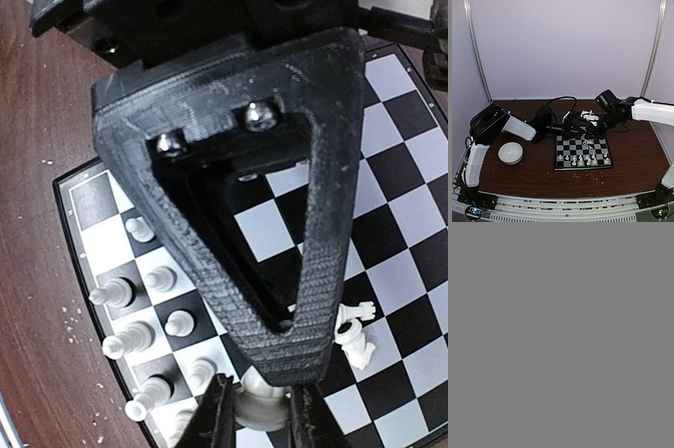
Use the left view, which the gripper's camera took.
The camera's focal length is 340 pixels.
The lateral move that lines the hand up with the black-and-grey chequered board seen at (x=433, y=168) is 4.5 inches to the right.
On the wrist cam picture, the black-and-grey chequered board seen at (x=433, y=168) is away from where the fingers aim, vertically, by 1.1 inches up.
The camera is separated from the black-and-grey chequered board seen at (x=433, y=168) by 8.1 inches.
